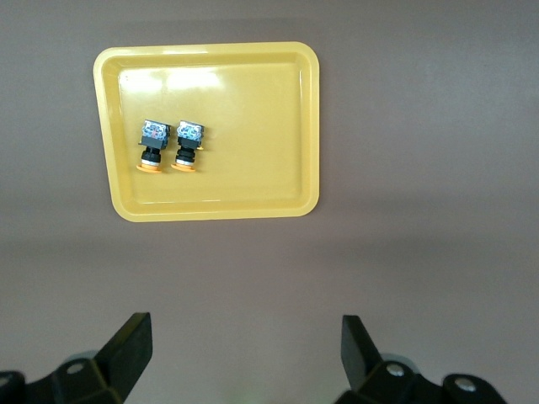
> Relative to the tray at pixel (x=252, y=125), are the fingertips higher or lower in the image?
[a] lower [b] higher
[a]
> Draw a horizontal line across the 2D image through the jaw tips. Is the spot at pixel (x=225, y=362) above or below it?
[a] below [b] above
[a]
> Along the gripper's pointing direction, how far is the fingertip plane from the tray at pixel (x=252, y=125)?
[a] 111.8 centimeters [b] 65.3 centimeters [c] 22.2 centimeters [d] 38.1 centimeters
[d]
